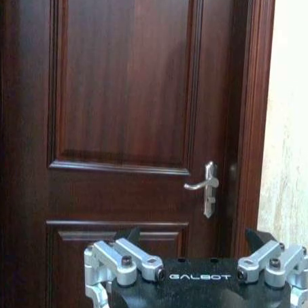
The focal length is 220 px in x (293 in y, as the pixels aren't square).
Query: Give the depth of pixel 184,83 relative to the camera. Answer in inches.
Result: About 30.7 inches.
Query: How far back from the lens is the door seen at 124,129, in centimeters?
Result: Estimated at 77.5 centimeters.
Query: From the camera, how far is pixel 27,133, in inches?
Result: Around 29.6 inches.
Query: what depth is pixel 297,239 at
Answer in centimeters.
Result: Depth: 71.9 centimeters.
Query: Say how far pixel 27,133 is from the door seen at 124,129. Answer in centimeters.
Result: Straight line: 29.7 centimeters.
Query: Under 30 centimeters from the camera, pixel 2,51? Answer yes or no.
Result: No
